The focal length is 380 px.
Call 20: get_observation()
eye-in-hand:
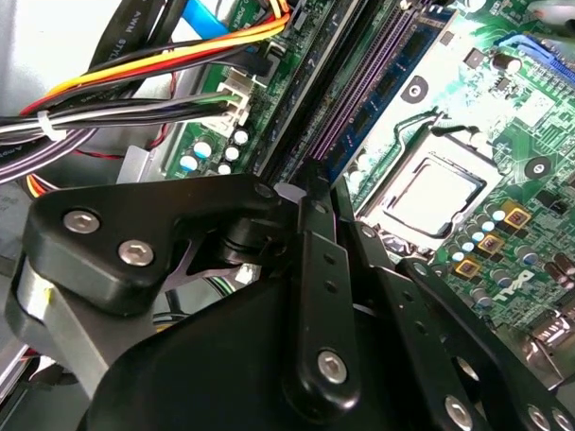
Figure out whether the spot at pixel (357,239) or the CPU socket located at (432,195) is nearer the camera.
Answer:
The spot at pixel (357,239).
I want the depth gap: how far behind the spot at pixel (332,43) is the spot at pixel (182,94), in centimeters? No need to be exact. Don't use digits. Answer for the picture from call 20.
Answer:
Four centimetres.
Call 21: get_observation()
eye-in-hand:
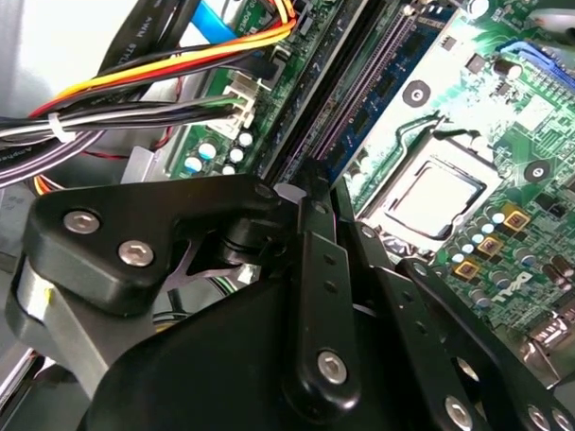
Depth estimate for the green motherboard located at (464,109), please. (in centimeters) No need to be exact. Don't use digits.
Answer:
Sixteen centimetres.
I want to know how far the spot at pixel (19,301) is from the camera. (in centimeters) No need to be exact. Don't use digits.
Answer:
Eight centimetres.
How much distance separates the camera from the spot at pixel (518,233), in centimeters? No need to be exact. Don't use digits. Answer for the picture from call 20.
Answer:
Twenty centimetres.
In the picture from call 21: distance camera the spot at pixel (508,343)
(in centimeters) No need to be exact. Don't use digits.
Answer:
Twenty-four centimetres.
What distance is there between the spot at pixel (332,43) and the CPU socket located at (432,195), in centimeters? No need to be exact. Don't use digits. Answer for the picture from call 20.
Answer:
Nine centimetres.
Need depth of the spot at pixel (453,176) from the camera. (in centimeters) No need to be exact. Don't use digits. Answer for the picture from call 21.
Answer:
Eighteen centimetres.
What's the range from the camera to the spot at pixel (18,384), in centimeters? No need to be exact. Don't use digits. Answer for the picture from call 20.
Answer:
Sixteen centimetres.
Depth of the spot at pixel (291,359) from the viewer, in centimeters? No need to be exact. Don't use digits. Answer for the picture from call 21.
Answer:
Seven centimetres.
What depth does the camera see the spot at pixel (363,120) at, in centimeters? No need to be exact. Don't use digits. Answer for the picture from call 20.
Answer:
Fifteen centimetres.
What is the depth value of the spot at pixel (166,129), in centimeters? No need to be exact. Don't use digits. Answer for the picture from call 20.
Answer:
Eighteen centimetres.
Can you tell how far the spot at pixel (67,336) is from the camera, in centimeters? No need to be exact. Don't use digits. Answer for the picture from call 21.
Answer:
Seven centimetres.
